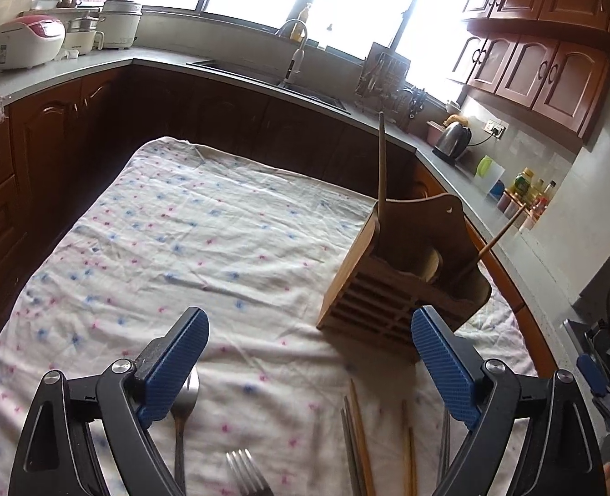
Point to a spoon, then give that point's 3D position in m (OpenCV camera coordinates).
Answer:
(184, 407), at (-0.097, 0.130, 0.186)

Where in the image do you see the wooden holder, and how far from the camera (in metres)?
[401, 280], 0.250 metres

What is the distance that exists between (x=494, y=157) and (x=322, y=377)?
5.430 ft

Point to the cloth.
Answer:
[185, 230]

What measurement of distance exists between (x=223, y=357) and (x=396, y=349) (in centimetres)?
19.8

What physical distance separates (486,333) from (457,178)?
0.877 meters

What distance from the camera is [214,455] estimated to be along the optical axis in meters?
0.170

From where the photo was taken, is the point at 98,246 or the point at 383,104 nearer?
the point at 98,246

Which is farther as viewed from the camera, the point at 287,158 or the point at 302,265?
the point at 287,158

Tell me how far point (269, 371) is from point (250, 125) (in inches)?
44.64

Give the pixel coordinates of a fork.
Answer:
[251,487]

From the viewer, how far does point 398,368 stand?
30.3cm

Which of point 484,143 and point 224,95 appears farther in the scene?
point 484,143

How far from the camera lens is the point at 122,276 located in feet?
0.839

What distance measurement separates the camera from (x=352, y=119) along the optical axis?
3.725 feet

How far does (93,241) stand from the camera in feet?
0.873

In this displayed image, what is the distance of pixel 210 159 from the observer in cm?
49.0

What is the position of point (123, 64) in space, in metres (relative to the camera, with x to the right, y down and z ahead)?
(-0.807, -0.791, 0.846)

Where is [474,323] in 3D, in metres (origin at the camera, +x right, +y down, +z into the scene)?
(0.299, 0.138, 0.420)

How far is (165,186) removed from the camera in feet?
1.298

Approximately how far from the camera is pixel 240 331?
271 millimetres
